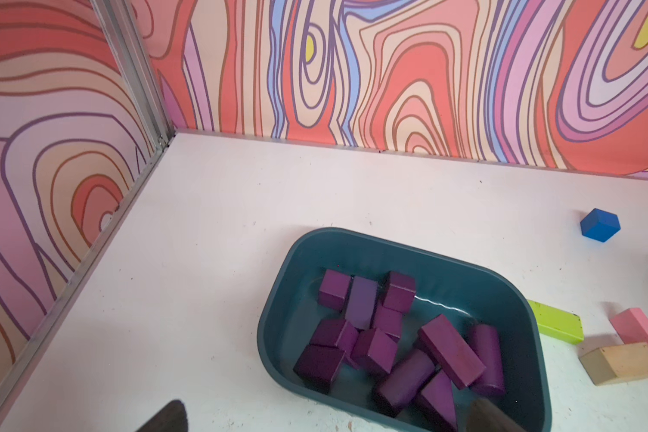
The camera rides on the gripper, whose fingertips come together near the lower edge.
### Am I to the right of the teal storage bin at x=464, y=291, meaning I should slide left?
nope

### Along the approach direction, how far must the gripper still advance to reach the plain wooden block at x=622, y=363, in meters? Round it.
~0.15 m

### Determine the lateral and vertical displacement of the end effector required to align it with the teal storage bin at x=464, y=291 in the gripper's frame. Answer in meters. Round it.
0.15 m right, 0.09 m down

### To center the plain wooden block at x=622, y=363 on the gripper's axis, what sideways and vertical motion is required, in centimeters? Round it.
30 cm right, 14 cm down

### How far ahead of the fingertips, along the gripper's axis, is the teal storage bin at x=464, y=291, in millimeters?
~208 mm

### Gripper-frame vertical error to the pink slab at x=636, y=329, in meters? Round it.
0.13 m down

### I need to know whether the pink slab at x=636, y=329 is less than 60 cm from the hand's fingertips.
yep

